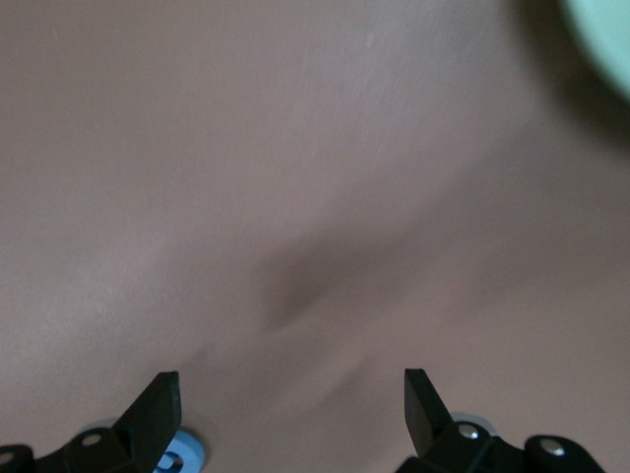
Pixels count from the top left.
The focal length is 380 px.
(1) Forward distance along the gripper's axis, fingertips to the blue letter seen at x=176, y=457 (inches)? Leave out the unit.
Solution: 1.3
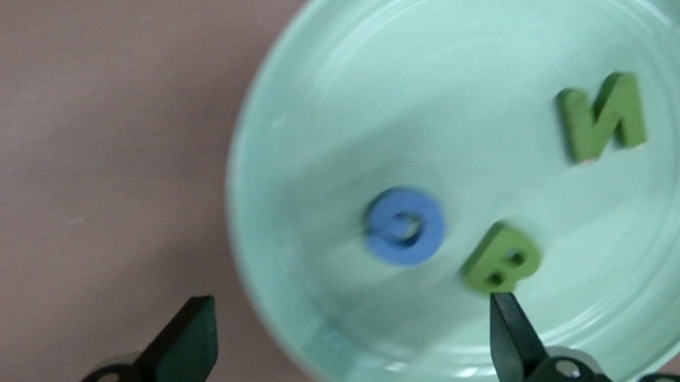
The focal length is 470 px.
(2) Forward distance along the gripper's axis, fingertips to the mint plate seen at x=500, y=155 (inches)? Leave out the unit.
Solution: 1.1
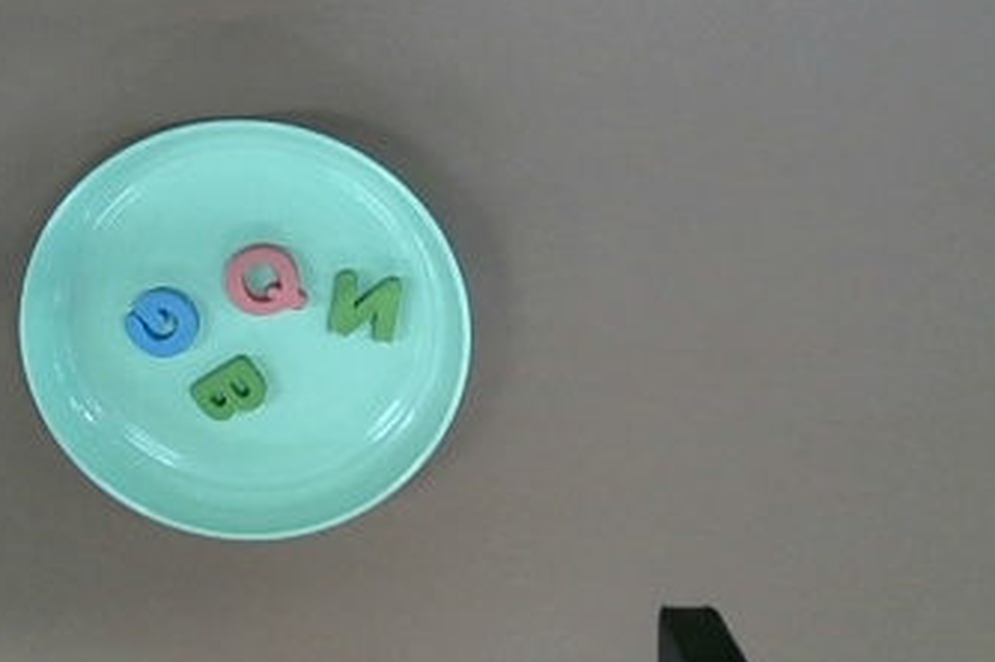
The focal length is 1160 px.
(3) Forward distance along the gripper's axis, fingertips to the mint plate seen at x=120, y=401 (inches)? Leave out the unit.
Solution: 14.6
